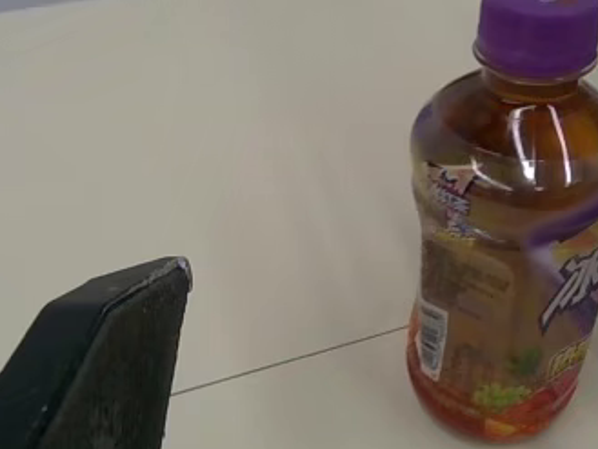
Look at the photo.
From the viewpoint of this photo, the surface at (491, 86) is 0.18 metres away.
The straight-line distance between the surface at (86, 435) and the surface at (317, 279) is 0.25 metres.
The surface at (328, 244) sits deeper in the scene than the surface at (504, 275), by 0.14 metres.
